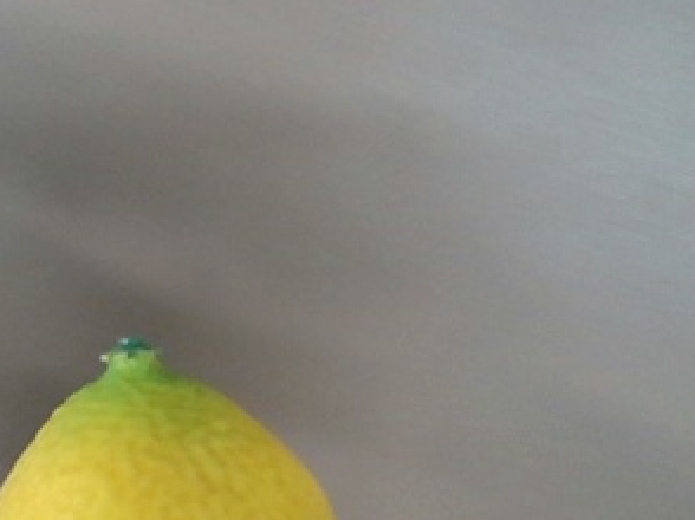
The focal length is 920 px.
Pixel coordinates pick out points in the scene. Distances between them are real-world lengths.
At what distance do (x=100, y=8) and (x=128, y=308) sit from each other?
0.095 metres

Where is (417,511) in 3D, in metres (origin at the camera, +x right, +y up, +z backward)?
(0.021, -0.079, -0.294)

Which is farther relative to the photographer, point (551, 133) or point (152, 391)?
point (551, 133)

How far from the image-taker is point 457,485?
29.2 cm

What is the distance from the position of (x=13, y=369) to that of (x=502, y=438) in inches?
6.25

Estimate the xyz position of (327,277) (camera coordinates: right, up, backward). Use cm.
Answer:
(-0.7, -0.5, -28.4)

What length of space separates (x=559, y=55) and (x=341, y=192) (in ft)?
0.242

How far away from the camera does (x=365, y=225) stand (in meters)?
0.281

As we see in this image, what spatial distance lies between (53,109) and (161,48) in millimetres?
40

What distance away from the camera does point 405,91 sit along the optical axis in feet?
0.901

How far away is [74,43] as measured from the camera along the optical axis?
0.277m

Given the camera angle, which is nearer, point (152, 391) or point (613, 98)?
point (152, 391)

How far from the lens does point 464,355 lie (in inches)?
11.25

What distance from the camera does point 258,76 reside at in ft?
0.905

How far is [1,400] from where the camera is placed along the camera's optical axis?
0.970 ft

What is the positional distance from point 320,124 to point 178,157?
0.045 meters

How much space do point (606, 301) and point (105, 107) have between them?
16.3cm

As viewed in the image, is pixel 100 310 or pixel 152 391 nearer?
pixel 152 391

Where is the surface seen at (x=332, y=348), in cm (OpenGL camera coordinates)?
(-0.5, -2.8, -28.7)

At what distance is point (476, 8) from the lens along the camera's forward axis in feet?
0.886

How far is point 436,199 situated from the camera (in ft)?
0.915
